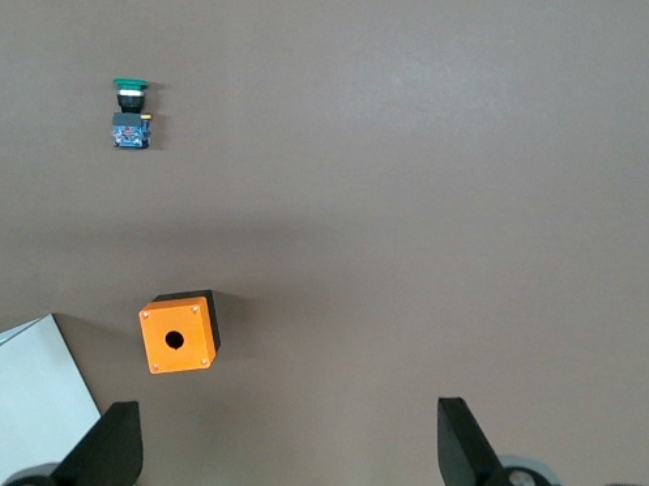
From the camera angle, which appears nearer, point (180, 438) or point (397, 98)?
point (397, 98)

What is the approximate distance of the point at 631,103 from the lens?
583mm

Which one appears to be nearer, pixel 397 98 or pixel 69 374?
pixel 397 98

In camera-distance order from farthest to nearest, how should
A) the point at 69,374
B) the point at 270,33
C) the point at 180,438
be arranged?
the point at 180,438, the point at 69,374, the point at 270,33

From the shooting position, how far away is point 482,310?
0.638 meters

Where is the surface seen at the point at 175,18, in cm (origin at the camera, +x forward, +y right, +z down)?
(57.3, -17.3, -26.0)

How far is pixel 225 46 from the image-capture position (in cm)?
57.9

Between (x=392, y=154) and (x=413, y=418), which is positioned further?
(x=413, y=418)

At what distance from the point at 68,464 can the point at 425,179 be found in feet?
1.757

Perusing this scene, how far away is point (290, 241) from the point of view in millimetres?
625

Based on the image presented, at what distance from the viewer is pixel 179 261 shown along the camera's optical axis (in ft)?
2.075

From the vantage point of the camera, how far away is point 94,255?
63.2cm

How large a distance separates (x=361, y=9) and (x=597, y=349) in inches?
20.15

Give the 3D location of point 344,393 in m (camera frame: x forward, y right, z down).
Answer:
(0.665, 0.025, 0.196)

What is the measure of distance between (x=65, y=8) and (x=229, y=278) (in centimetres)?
37.1

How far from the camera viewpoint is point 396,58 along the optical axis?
578 mm

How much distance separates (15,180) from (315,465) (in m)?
0.531

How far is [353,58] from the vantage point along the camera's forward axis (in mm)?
579

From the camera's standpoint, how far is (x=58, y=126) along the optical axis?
600mm

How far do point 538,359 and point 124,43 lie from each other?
25.20 inches

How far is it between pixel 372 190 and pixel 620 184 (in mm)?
298

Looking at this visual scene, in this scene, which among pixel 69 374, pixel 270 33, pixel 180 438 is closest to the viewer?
pixel 270 33

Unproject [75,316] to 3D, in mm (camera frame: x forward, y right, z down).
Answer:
(648, -320, 95)
